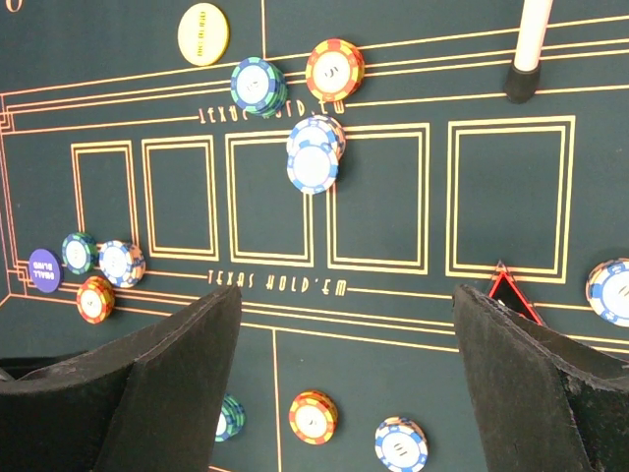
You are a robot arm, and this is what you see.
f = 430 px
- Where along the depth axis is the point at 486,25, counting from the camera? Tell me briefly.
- About 270 mm.
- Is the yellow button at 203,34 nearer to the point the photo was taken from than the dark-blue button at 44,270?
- yep
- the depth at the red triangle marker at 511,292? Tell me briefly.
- The red triangle marker at 511,292 sits about 278 mm away.
